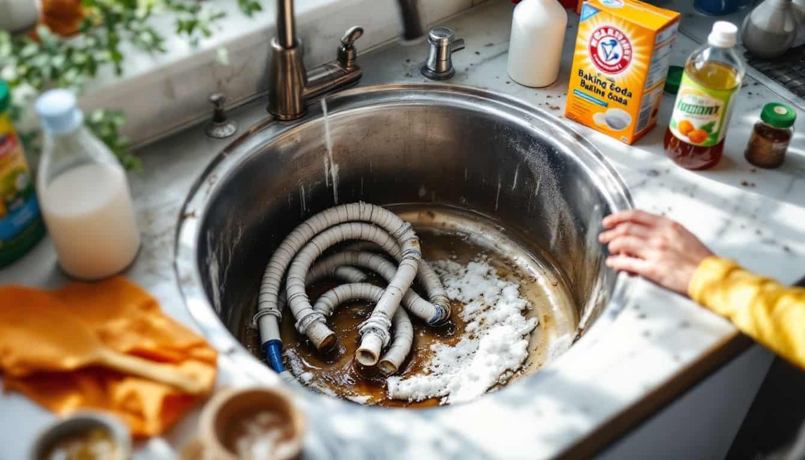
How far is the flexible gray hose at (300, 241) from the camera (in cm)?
131.5
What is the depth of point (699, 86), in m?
1.177
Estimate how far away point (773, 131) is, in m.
1.240
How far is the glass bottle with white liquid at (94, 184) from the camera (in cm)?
96.1
